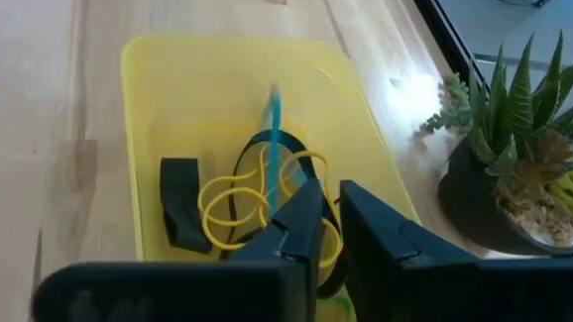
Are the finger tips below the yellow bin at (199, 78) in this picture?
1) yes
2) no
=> 1
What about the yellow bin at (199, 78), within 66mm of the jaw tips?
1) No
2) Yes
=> 1
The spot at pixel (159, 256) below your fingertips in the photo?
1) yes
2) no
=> 1
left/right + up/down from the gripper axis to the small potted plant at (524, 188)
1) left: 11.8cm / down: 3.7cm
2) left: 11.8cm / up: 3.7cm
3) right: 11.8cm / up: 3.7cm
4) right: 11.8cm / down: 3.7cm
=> 4
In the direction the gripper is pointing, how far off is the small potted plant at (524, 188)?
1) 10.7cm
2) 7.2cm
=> 2
